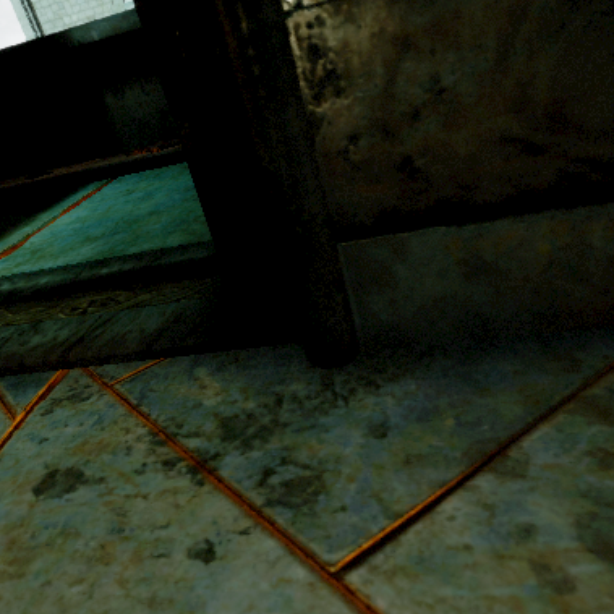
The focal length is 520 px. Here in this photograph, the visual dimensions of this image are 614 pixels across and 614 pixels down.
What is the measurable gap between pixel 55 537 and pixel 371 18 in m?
0.78

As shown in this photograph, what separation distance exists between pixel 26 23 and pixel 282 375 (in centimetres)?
3005

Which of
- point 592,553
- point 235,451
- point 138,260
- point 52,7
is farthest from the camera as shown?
point 52,7

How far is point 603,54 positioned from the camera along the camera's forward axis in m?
0.61

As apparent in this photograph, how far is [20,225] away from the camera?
2.11 m

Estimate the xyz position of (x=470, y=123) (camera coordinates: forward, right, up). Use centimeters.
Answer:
(67, 21, 24)

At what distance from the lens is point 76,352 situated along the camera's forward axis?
3.40 ft

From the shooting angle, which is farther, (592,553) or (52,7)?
(52,7)

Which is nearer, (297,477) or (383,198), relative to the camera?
(297,477)

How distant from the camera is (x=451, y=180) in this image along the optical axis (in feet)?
2.35

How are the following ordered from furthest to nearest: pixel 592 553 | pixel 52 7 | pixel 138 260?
pixel 52 7 > pixel 138 260 > pixel 592 553

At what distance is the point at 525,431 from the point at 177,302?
778 millimetres

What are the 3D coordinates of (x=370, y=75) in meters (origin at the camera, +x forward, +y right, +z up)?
(0.66, 0.08, 0.30)

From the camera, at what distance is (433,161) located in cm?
71

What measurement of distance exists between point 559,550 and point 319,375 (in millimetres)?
411

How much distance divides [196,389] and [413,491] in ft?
1.38

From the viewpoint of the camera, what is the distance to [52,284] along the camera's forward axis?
140cm

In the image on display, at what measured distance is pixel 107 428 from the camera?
0.87m

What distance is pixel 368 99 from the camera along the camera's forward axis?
2.20 feet

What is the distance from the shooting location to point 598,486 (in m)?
0.59

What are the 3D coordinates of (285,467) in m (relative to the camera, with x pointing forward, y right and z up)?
(0.71, -0.03, -0.21)

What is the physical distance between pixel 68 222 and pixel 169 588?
170cm

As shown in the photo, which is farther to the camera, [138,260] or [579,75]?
[138,260]
